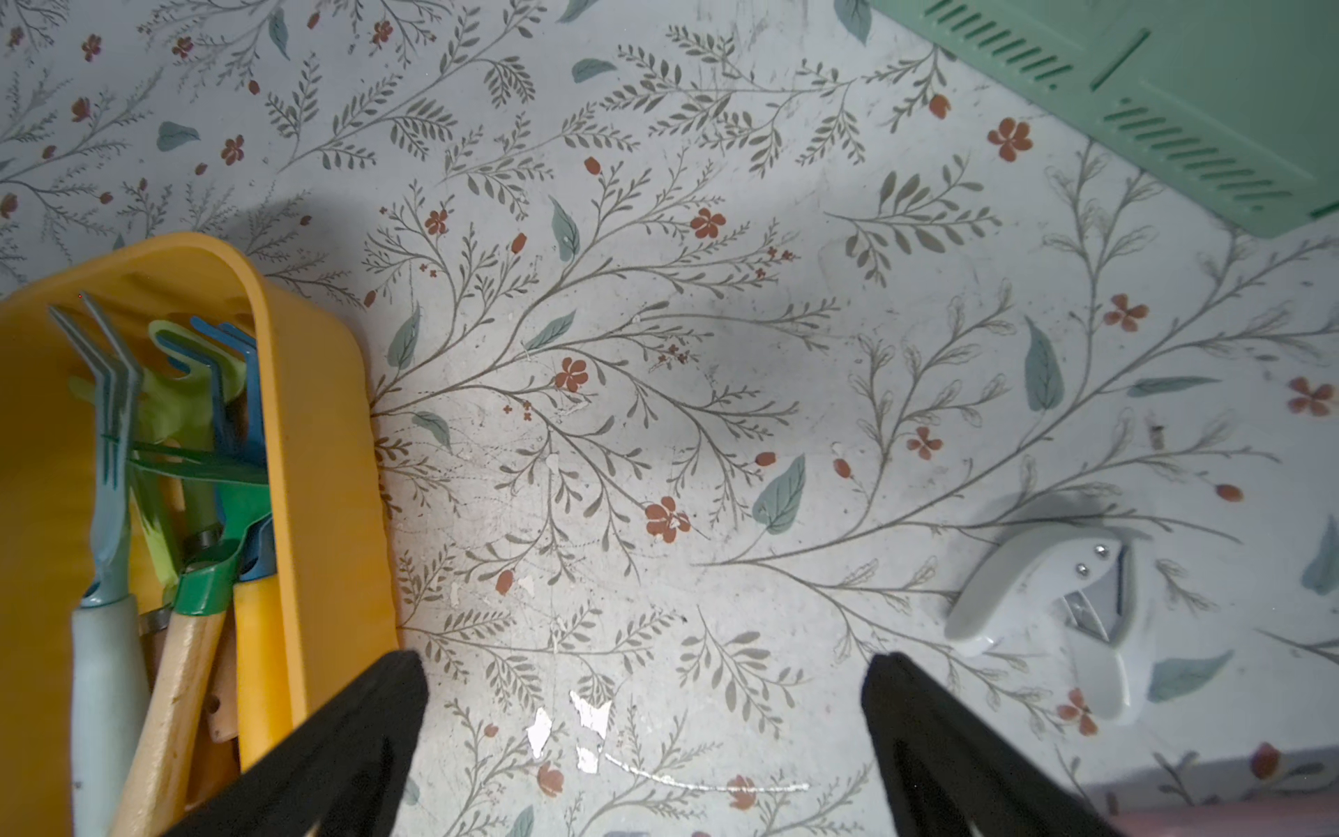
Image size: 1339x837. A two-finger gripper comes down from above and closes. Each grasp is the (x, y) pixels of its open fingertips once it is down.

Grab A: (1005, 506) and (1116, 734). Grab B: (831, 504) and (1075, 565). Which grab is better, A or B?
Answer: A

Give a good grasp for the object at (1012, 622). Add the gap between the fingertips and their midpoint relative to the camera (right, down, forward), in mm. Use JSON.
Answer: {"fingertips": [[923, 538], [1181, 639]], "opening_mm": 89, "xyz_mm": [150, 62, 178]}

